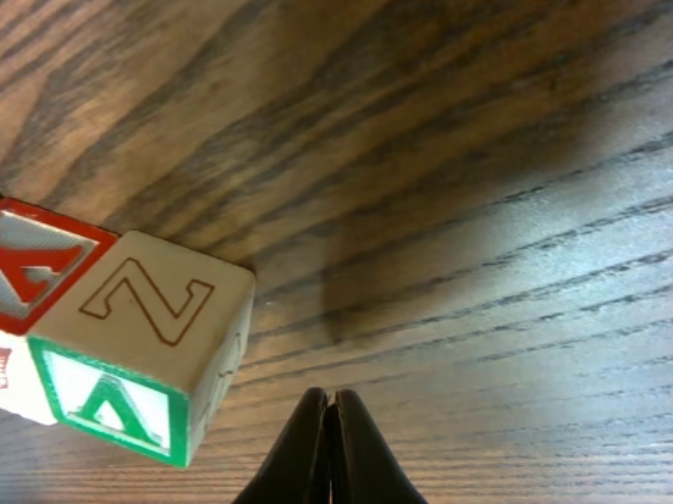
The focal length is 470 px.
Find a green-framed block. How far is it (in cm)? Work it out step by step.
Position in the image: (107, 401)
Endpoints: (41, 377), (190, 432)
Size in pixels = √((190 - 41)² + (432 - 377)²) = 159 px
Physical size ≈ 2.9 cm
Distance from the camera = focal length · physical size / size in pixels = 470 · 2.9 / 159 = 8.6 cm
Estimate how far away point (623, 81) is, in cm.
6.0
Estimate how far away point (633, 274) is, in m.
0.077
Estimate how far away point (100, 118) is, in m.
0.085
